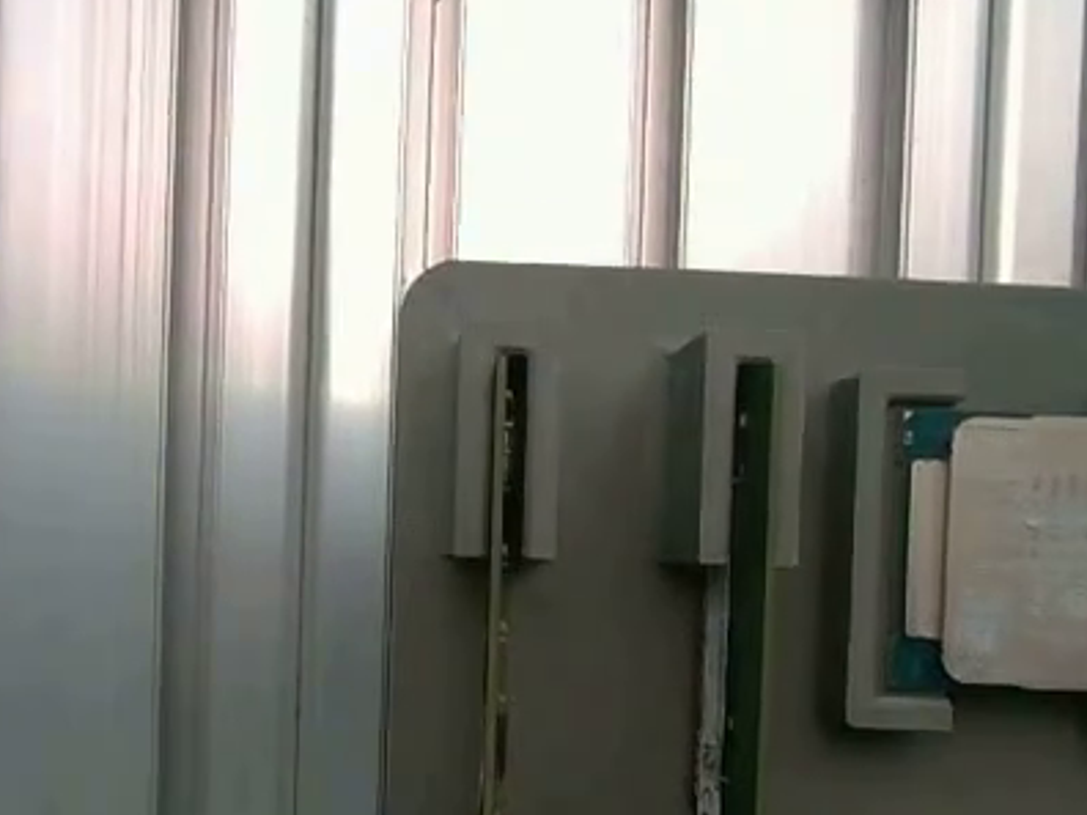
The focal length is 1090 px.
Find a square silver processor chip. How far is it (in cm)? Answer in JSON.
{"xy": [1066, 558], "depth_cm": 17.1}
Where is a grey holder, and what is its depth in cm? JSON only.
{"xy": [602, 717], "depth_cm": 18.2}
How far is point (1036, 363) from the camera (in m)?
0.183
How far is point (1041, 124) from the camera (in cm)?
19.1
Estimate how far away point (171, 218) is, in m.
0.187
